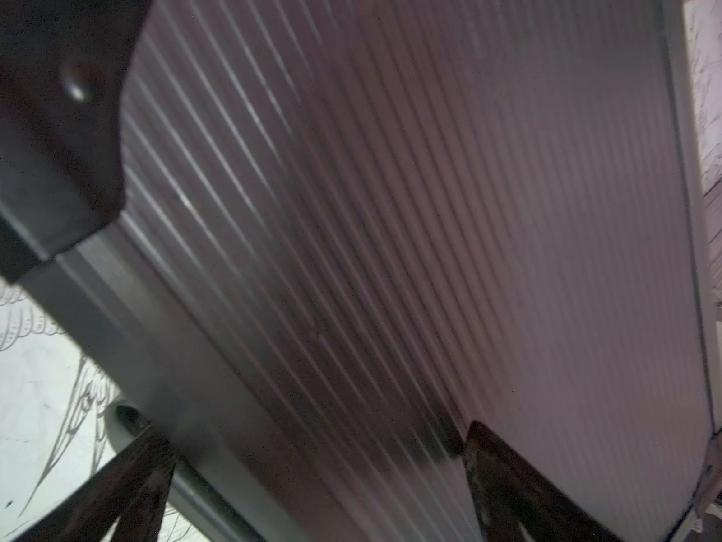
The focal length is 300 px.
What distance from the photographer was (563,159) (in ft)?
0.364

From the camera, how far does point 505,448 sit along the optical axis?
0.088 meters

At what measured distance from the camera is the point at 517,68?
0.092m

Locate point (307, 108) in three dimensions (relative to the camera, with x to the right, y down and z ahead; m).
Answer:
(-0.012, -0.033, 0.065)

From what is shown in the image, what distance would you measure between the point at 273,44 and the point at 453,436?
0.406 feet

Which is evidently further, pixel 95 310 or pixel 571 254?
pixel 571 254

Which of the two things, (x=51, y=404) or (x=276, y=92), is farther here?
(x=51, y=404)

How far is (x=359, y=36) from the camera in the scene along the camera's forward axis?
0.217 feet

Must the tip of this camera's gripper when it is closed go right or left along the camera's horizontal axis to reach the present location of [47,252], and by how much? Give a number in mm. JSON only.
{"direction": "left", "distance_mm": 46}

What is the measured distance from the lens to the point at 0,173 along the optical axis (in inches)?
1.70

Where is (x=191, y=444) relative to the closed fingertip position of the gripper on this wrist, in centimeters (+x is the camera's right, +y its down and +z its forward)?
(-3.0, -0.7, -2.2)

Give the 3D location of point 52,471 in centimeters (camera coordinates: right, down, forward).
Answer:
(-13.7, 8.4, 11.8)

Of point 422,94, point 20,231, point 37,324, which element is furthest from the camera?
point 37,324

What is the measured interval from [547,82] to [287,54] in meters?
0.082

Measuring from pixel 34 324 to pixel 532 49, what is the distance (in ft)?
0.652

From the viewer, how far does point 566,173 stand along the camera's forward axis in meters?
0.113

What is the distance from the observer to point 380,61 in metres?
0.070

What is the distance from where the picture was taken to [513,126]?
3.79 inches

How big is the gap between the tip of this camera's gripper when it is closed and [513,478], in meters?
0.052

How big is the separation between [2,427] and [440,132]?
0.194 meters

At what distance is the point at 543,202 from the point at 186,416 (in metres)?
0.123

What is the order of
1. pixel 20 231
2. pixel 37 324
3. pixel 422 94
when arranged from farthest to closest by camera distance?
pixel 37 324 > pixel 422 94 > pixel 20 231

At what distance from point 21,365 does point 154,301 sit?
0.351ft

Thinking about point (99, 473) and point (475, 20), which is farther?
point (475, 20)

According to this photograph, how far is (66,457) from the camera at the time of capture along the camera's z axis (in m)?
0.119

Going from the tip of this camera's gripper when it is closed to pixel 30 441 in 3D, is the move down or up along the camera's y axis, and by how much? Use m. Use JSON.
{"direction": "down", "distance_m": 0.020}

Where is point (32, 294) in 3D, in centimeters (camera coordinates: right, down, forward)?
(-6.5, 0.5, 5.2)
